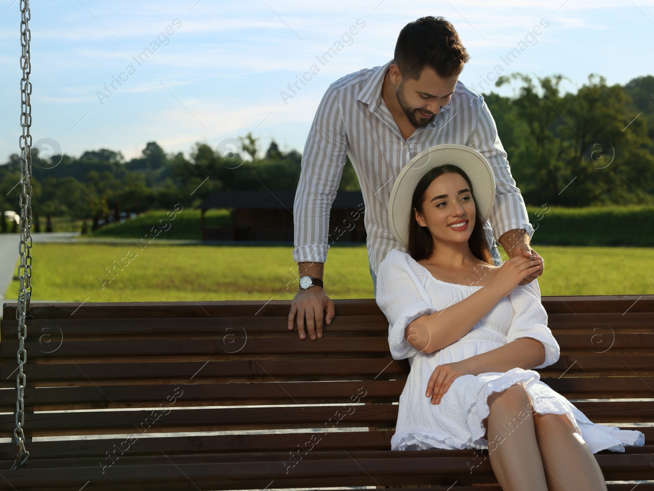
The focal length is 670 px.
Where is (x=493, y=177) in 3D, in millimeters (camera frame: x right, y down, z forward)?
(651, -264, 2631)

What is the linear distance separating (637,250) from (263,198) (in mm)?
21852

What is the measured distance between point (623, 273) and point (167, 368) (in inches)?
816

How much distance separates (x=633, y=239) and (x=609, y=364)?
36.9 m

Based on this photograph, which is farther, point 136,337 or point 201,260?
point 201,260

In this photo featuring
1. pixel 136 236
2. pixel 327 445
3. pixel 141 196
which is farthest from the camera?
pixel 141 196

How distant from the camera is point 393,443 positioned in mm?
2414

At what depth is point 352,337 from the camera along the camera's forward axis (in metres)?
2.76

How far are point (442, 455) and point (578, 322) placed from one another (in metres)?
1.06

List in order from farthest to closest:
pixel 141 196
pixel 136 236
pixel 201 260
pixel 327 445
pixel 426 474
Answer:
pixel 141 196
pixel 136 236
pixel 201 260
pixel 327 445
pixel 426 474

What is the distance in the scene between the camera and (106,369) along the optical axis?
2626 millimetres

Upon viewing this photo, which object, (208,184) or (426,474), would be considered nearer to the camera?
(426,474)

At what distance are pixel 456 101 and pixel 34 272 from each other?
73.6ft

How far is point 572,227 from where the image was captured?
3843 cm

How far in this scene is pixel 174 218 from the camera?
172 feet

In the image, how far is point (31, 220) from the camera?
2400 millimetres

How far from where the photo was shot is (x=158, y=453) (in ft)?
8.02

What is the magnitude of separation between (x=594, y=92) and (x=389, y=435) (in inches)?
1885

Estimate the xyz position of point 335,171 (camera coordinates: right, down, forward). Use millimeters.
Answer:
(35, -309, 2830)

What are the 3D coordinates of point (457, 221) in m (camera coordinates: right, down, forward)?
(0.50, -0.09, 2.58)

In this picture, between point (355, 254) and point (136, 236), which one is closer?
point (355, 254)

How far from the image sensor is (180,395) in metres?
2.60

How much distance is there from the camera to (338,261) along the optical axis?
25.0 metres
